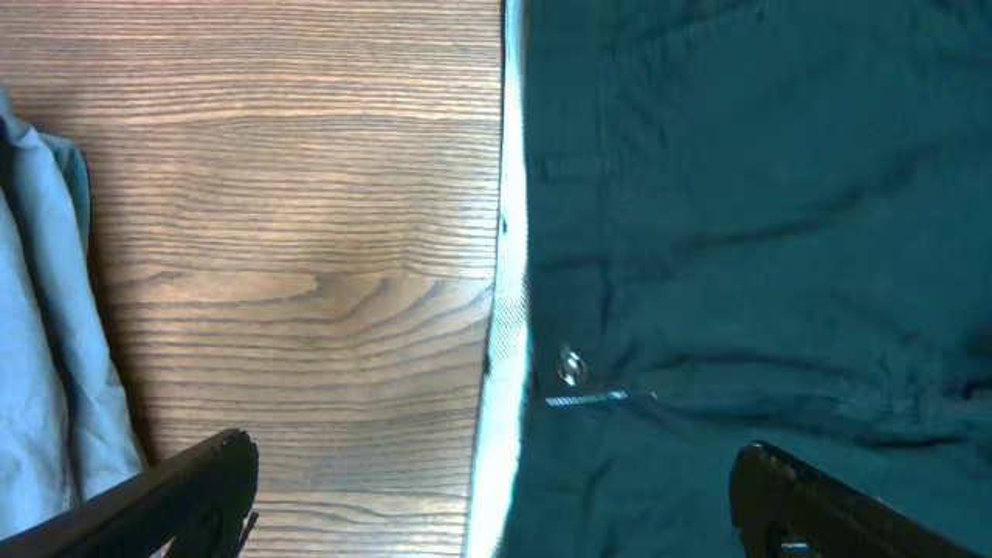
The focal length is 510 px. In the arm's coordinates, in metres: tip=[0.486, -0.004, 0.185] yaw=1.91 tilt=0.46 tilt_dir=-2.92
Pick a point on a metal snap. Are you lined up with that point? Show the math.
Metal snap: at (569, 363)
Spot straight below the gripper: (476, 340)
Error right in the picture: about 0.053 m
Error up in the picture: about -0.012 m
Picture right, in the arm's axes = (cos(yaw), sin(yaw)) = (cos(1.91), sin(1.91)) = (-0.333, 0.943)
Picture up, in the arm's axes = (-sin(yaw), cos(yaw)) = (-0.943, -0.333)
Move = error right * picture right + error up * picture up = 0.053 * (-0.333, 0.943) + (-0.012) * (-0.943, -0.333) = (-0.006, 0.054) m
New position = tip + move = (0.486, -0.004) + (-0.006, 0.054) = (0.480, 0.050) m
Distance to move = sqrt((-0.006)^2 + 0.054^2) = 0.054 m
Lined up (within 0.02 m)? 0.054 >= 0.02, so no
